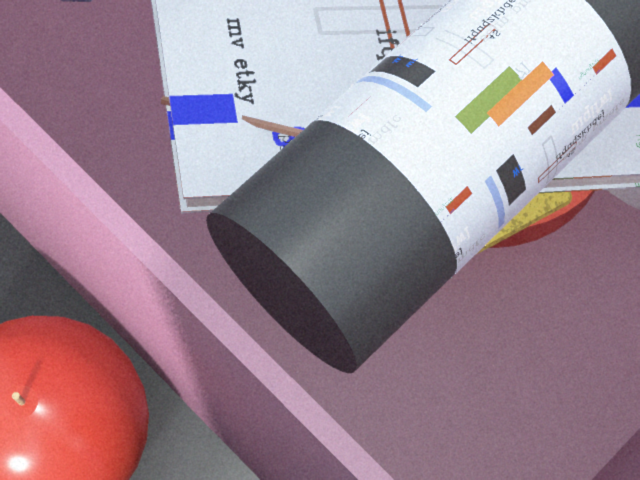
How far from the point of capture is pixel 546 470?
51.1 centimetres

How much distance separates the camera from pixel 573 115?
0.360 meters

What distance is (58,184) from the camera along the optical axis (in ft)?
1.065

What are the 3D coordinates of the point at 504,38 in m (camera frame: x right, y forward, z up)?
(0.051, 0.355, 0.056)

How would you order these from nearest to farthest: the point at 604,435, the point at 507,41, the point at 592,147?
the point at 507,41, the point at 592,147, the point at 604,435

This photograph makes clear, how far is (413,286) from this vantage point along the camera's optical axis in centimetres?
34.6

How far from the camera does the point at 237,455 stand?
1.675 ft

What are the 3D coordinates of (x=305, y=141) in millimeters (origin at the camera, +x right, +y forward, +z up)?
(-4, 352, 27)

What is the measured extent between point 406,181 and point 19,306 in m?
0.247

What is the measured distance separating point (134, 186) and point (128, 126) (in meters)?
0.028

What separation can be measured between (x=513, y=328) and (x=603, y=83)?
0.605 ft

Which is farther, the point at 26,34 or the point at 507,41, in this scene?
the point at 26,34

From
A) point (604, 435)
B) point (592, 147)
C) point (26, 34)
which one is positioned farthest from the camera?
point (26, 34)

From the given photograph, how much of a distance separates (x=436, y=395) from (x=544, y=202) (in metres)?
0.091

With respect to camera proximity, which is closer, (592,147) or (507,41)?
(507,41)

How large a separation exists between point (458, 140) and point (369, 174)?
27mm

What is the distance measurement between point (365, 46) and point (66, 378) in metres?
0.156

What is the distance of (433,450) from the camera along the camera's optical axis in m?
0.513

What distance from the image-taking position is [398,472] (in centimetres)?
51.0

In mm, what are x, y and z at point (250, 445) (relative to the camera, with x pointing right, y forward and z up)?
(-24, 437, -70)

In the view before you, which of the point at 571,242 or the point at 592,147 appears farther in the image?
the point at 571,242

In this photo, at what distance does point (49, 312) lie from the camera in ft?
1.746

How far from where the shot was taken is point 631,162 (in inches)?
17.09
